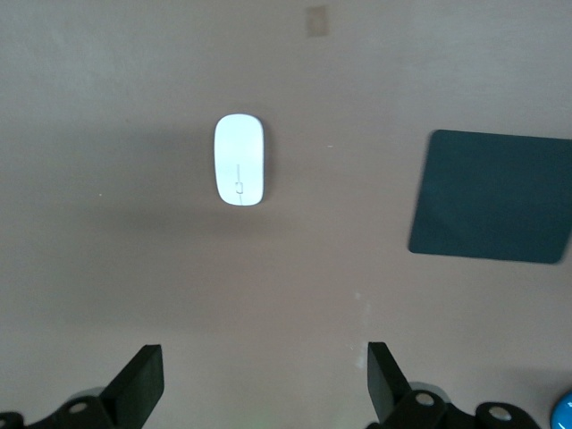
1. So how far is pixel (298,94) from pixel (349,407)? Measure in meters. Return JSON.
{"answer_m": 0.507}
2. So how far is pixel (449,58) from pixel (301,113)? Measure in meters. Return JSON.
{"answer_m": 0.177}
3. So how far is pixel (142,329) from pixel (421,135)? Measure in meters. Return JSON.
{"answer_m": 0.494}
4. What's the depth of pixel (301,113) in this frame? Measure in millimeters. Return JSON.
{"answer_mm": 416}
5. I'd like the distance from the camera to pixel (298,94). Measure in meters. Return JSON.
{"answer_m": 0.408}
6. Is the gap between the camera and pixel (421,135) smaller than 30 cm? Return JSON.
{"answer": false}
